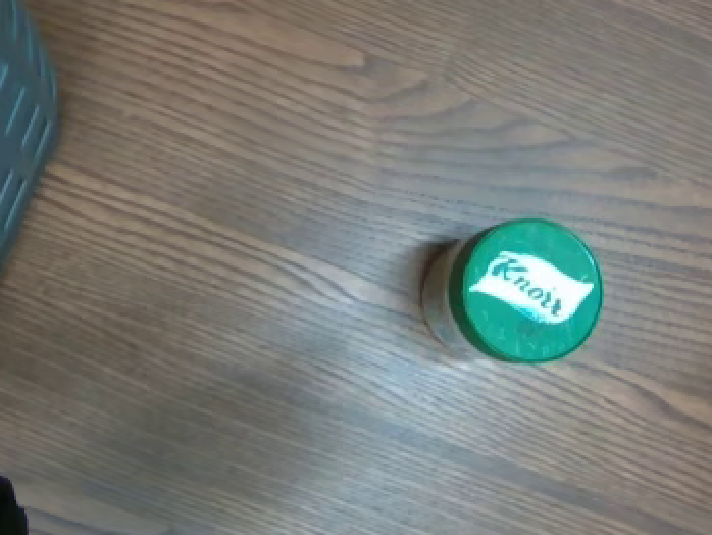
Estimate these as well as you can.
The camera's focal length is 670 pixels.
Say the depth of the point at [103, 11]. Answer in metres. Number only.
Answer: 0.373
Quick check: how far is the point at [292, 172] from the point at [637, 493], in metres? Number only.
Answer: 0.270
For this image, is the point at [115, 460] less than 0.6 m away from the camera?
Answer: Yes.
Report the point-to-point distance between the point at [213, 133] and the point at [103, 11]. Answer in metres. Number only.
Answer: 0.093
How far from the camera would you say the point at [637, 493] is, in metres? Number only.
Answer: 0.381
So how far is the point at [280, 372] from the point at [56, 219], in metres? Number only.
Answer: 0.148
How much distance separates the camera from the point at [213, 133], in metres? Number only.
Answer: 0.373
